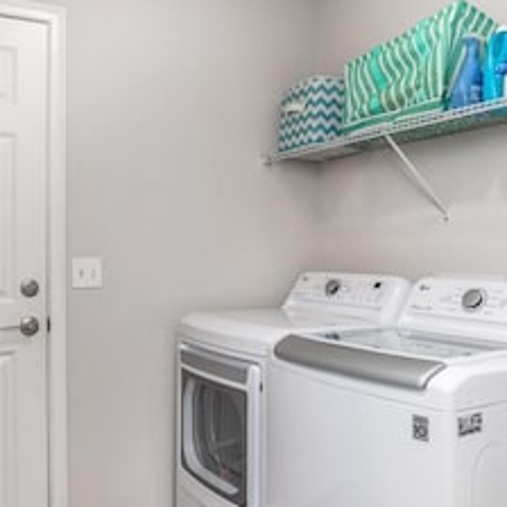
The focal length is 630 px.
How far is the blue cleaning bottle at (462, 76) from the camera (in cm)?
192.5
